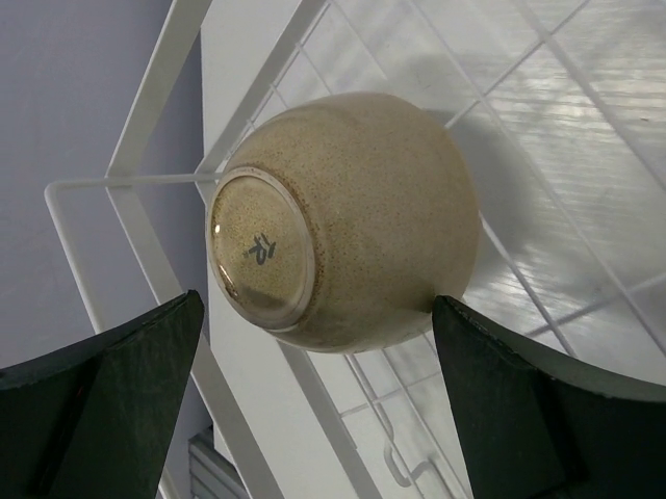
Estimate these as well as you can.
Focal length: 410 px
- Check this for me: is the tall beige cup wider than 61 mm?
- yep
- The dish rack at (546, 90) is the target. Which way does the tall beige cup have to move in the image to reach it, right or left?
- right
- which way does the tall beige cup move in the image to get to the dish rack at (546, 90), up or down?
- up
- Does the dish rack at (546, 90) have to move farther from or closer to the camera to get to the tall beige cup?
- closer
